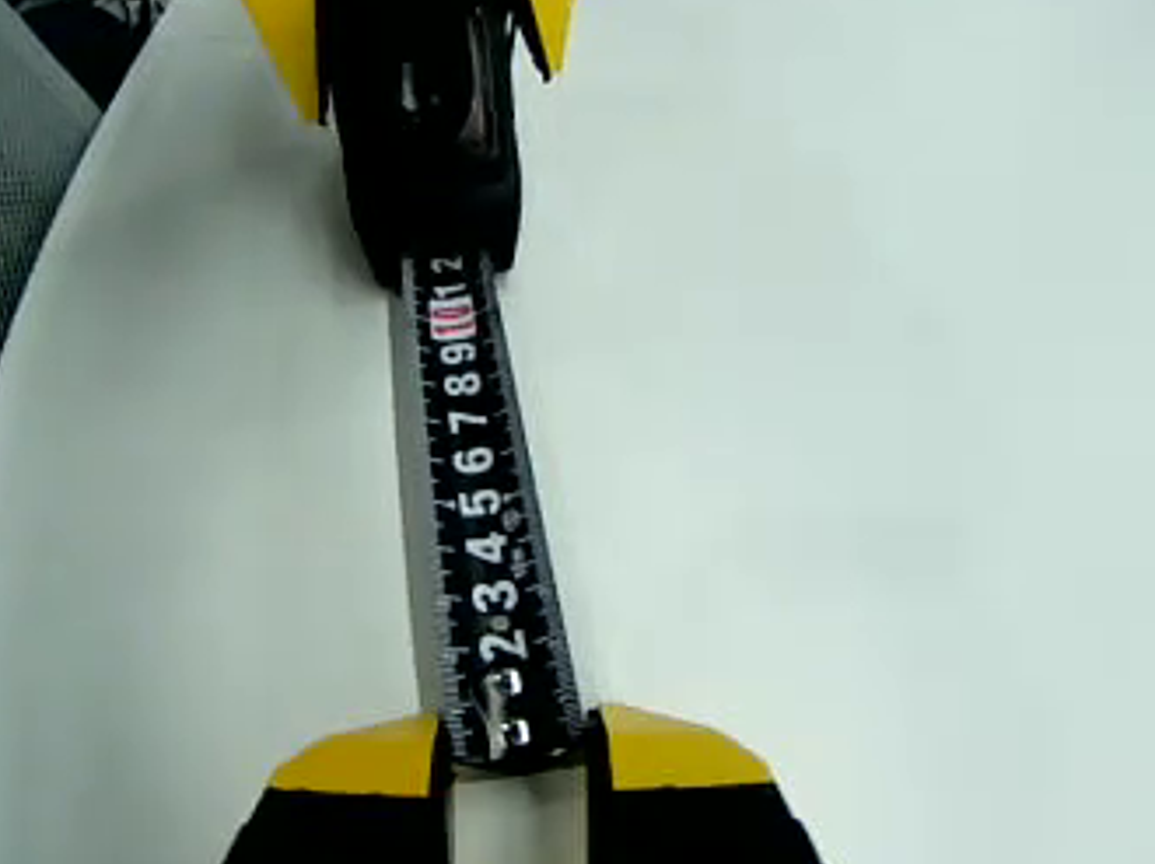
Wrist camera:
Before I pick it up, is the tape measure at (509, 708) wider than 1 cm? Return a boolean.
true

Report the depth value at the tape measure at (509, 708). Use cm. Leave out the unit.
11.8

